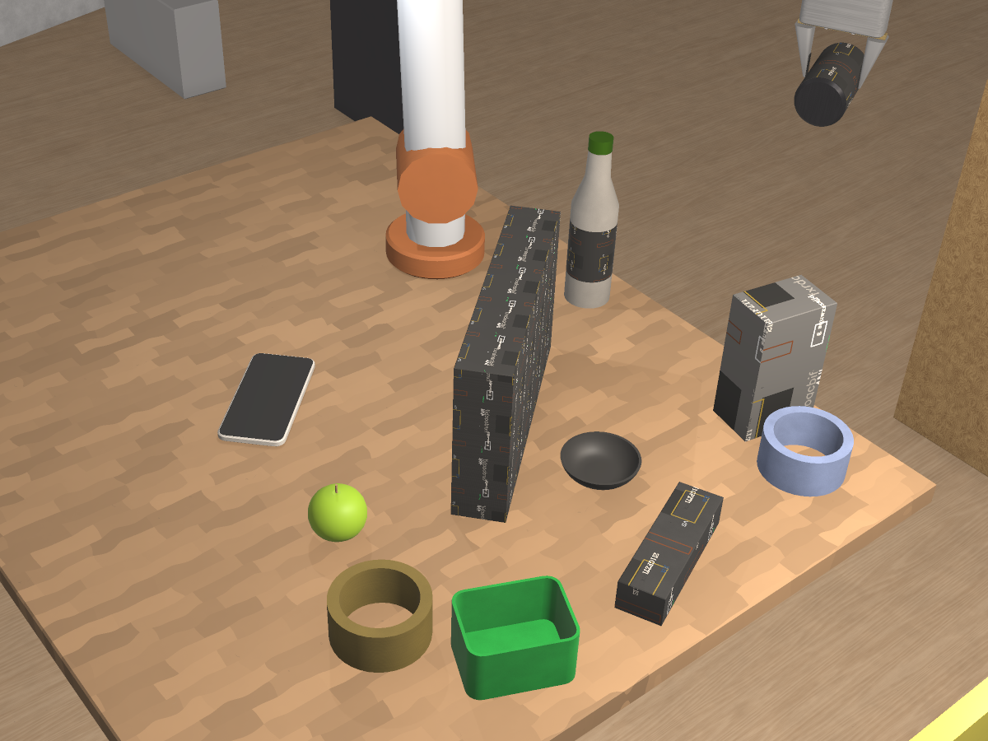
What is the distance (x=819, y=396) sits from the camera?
291.2 cm

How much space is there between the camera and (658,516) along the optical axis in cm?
135.8

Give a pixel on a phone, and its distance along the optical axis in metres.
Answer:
(267, 400), 1.535 metres

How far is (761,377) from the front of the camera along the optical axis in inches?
57.64

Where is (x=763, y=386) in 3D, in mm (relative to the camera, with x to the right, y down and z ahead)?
(299, 18, 1475)

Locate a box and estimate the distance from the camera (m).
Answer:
(772, 352), 1.449 m

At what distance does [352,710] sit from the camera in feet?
3.930

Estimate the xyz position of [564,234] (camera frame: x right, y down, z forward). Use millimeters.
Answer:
(181, -351, 3420)

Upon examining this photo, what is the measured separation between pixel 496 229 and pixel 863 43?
3.017m

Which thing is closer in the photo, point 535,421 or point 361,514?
point 361,514

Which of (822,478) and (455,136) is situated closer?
(822,478)

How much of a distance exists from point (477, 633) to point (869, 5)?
0.904 meters

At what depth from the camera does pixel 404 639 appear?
47.86 inches

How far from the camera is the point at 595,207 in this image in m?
1.636

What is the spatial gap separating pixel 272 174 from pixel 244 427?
60.1cm

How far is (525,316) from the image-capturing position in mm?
1361

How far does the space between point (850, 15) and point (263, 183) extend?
85.8 cm

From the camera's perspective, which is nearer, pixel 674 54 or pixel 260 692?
pixel 260 692

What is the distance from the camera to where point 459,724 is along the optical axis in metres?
1.189
